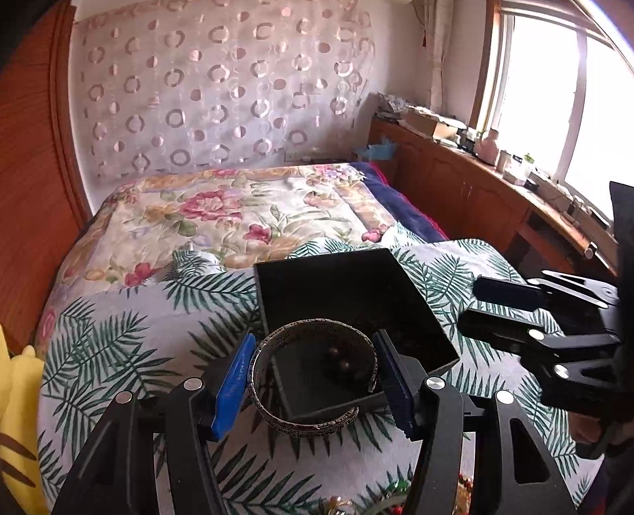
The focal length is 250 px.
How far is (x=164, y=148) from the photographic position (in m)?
1.502

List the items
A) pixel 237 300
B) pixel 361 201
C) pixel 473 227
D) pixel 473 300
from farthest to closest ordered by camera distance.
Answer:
pixel 473 227 > pixel 361 201 > pixel 473 300 > pixel 237 300

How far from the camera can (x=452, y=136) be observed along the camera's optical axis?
1429mm

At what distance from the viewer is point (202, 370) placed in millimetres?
179

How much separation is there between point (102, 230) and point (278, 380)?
0.988 meters

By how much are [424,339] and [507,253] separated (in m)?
1.303

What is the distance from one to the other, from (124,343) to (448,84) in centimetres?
236.5

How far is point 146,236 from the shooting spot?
2.384 ft

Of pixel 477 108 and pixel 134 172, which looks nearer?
pixel 477 108

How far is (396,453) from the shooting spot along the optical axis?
140 millimetres

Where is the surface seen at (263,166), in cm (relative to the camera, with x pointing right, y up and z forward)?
(-43.7, 74.6, 192.5)

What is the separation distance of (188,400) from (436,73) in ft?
7.499

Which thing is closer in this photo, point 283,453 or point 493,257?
point 283,453

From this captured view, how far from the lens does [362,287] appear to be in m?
0.243

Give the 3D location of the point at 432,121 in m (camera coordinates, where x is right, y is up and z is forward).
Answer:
(0.772, 0.930, 1.375)

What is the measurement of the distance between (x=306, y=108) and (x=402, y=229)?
4.561ft

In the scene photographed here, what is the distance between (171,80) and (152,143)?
500mm

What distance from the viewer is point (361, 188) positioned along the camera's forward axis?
117.2 cm

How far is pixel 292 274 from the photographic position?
21.3 cm

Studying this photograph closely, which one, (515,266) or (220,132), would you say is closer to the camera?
(515,266)

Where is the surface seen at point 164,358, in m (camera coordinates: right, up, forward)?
(-0.136, -0.089, 0.180)

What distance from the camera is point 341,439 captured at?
0.489 ft

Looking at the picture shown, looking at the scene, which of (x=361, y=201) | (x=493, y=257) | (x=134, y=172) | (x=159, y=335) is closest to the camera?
(x=159, y=335)
